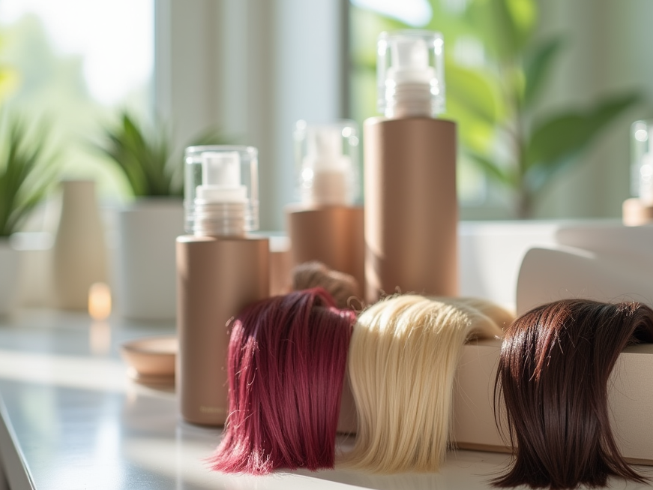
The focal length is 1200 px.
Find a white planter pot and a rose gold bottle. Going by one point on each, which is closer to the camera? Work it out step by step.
White planter pot: pixel (148, 258), depth ≈ 109.5 cm
Rose gold bottle: pixel (216, 272), depth ≈ 63.4 cm
Compare the depths: 63.4 < 109.5
Closer: rose gold bottle
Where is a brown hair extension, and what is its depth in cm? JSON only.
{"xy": [567, 392], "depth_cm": 54.5}
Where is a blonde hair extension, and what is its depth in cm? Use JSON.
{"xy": [410, 378], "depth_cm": 58.2}
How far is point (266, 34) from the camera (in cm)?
159.6
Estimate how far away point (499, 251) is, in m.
0.91
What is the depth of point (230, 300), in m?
0.63
